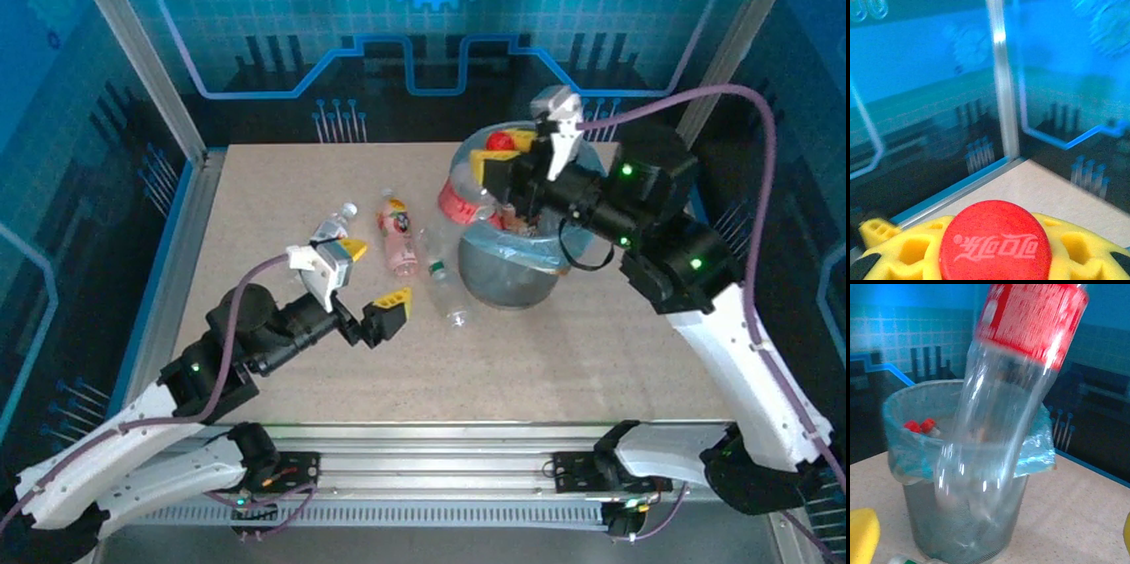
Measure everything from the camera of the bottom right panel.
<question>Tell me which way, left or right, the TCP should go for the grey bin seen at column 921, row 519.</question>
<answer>left</answer>
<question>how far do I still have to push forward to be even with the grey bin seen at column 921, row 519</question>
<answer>Roughly 9.0 inches.</answer>
